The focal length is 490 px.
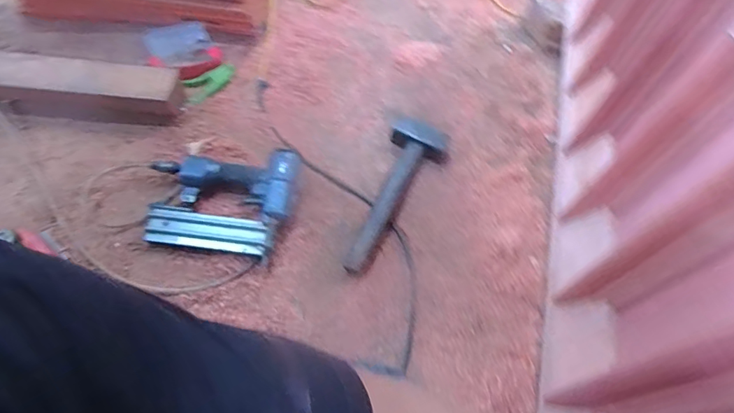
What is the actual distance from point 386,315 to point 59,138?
71.9 centimetres

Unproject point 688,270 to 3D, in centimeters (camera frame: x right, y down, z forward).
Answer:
(32.3, 6.4, 48.9)

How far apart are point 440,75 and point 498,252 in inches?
17.60

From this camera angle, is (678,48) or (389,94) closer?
(678,48)

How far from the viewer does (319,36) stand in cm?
111.3

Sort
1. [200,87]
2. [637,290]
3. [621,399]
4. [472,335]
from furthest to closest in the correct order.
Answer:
1. [200,87]
2. [472,335]
3. [637,290]
4. [621,399]

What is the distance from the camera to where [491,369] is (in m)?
0.762

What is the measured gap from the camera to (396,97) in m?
1.040

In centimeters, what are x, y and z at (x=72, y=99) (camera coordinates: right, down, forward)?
(-56.8, -20.7, 93.7)

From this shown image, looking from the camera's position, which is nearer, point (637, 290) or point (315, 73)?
point (637, 290)

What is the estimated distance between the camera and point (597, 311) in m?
0.633

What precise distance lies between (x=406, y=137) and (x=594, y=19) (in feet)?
1.343

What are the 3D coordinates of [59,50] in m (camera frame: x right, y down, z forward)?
(-0.663, -0.336, 1.050)

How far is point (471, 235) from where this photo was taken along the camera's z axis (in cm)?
87.3

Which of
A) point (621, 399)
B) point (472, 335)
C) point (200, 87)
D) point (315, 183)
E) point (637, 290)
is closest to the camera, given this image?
point (621, 399)

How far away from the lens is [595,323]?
0.630m

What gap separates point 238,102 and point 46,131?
37.2cm

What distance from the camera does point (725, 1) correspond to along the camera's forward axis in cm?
55.0

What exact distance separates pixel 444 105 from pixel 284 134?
344 millimetres

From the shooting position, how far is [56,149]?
938mm

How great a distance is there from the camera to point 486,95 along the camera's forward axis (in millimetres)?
1066

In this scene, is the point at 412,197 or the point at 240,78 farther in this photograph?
the point at 240,78

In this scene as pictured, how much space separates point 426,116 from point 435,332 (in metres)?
0.458
